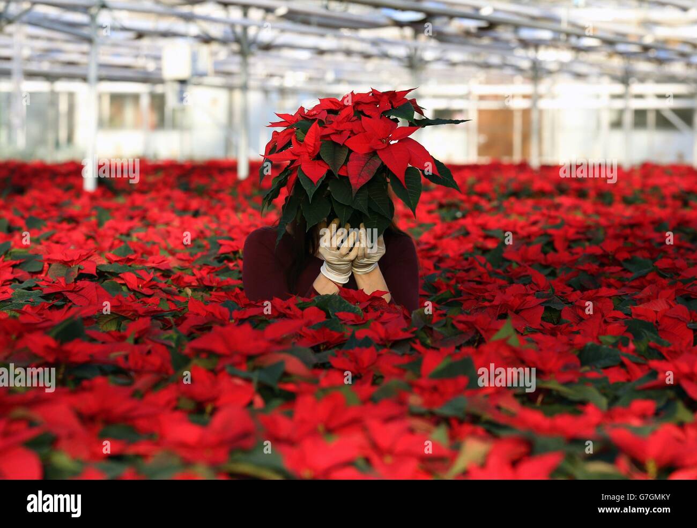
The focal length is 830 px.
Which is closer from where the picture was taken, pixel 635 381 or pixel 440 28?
pixel 635 381

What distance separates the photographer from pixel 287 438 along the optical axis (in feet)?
3.69

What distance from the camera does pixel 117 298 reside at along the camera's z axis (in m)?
1.99

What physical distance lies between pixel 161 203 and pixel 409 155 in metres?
4.24

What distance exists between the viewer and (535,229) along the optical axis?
14.3 ft

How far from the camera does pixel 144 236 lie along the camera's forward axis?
156 inches

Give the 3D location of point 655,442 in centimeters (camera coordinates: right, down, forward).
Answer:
(41, 24, 110)

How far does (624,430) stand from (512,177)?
7.95 meters

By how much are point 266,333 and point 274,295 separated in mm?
1097

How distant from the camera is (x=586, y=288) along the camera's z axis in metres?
2.84

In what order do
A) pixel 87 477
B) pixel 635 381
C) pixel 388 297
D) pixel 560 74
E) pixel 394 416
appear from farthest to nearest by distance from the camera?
pixel 560 74 → pixel 388 297 → pixel 635 381 → pixel 394 416 → pixel 87 477

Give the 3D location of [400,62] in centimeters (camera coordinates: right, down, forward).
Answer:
(128, -498, 2067)

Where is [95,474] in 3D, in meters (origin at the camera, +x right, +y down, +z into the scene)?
(-0.31, 0.26, 1.03)

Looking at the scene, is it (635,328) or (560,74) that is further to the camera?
(560,74)

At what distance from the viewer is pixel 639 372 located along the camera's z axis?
59.0 inches

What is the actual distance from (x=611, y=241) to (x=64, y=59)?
1889cm

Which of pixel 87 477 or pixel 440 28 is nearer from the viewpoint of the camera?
pixel 87 477

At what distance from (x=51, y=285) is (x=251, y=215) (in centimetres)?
330

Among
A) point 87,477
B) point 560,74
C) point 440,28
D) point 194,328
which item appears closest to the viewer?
point 87,477

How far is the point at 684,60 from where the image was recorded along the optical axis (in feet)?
58.6

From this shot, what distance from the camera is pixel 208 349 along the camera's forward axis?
1401 millimetres

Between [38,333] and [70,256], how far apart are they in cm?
138

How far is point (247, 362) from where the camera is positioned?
1414 millimetres
